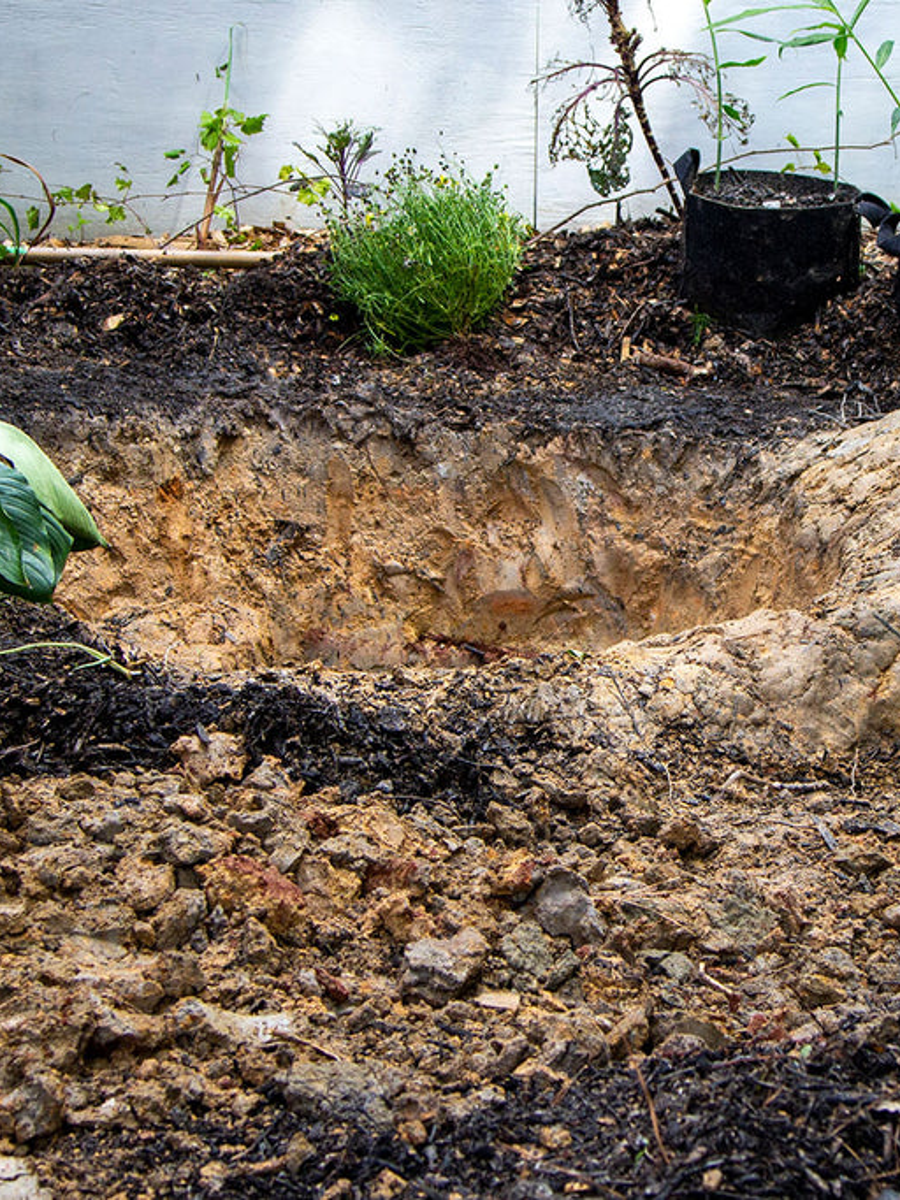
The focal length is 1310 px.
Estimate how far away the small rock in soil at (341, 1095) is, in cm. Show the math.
Opposite edges: (283, 1079), (391, 1102)
Actual span ≈ 17.7 cm
Span in pixels = √((391 - 283)² + (1102 - 1079)²) = 110 px
Depth = focal length · actual span / span in pixels = 1310 · 17.7 / 110 = 210.8 cm
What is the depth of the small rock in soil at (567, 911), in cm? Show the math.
Opposite edges: (552, 868), (590, 943)
Actual span ≈ 16.6 cm
Span in pixels = √((590 - 552)² + (943 - 868)²) = 84 px
Depth = focal length · actual span / span in pixels = 1310 · 16.6 / 84 = 258.9 cm
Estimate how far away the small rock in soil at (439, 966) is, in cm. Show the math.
Opposite edges: (404, 949), (488, 949)
Actual span ≈ 15.6 cm
Span in pixels = 488 - 404 = 84 px
Depth = focal length · actual span / span in pixels = 1310 · 15.6 / 84 = 243.3 cm
